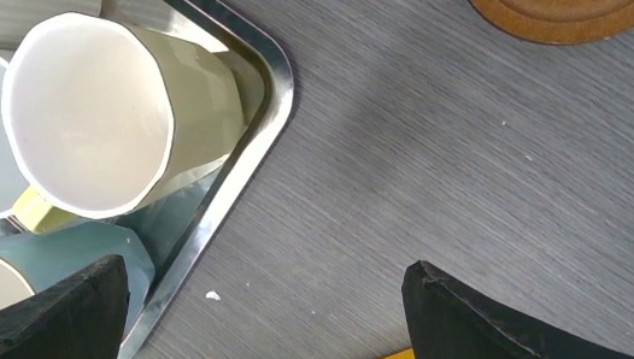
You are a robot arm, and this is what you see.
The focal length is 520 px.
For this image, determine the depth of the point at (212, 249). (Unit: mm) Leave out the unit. 330
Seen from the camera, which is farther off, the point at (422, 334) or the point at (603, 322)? point at (603, 322)
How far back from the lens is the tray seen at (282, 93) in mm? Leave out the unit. 298
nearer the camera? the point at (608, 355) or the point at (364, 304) point at (608, 355)
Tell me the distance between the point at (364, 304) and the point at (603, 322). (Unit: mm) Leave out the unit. 124
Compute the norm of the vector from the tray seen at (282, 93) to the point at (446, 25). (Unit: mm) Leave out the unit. 93
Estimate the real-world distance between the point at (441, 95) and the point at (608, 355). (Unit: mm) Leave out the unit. 212
